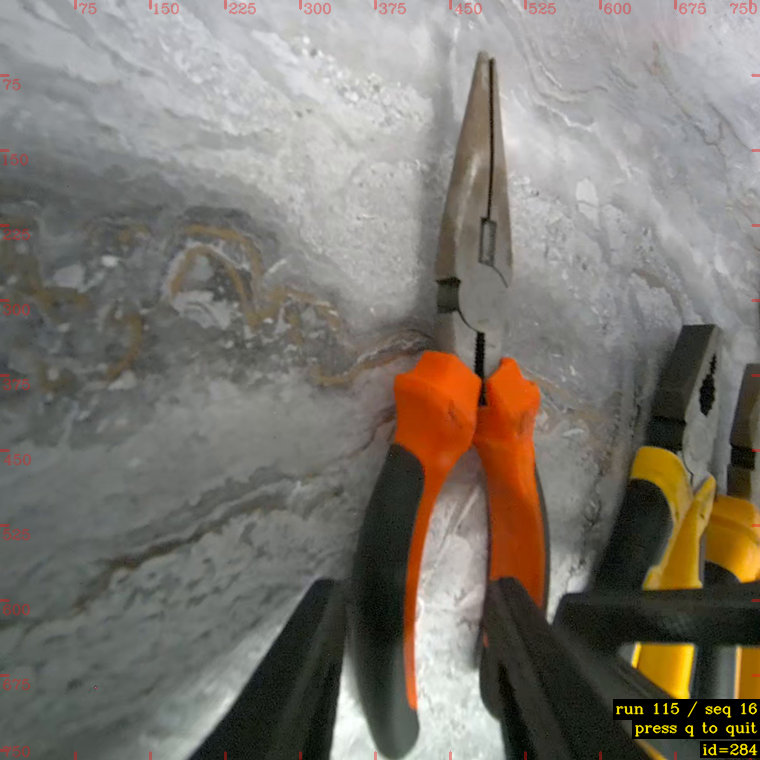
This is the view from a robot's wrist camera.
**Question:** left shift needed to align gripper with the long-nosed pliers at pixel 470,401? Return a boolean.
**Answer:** False

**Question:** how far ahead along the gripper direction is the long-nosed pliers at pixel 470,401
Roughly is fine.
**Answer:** 3 cm.

